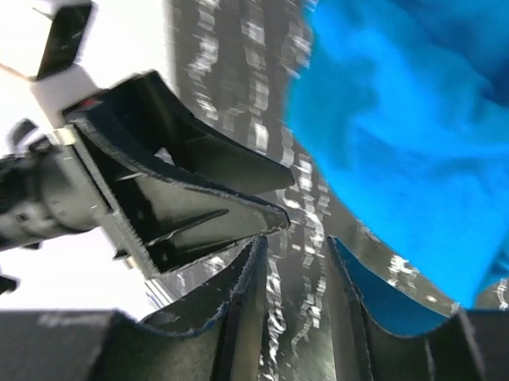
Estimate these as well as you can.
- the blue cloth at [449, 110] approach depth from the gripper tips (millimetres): 54
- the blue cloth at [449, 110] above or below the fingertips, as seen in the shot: above
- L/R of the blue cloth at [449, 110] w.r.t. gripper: right
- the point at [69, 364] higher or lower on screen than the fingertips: lower
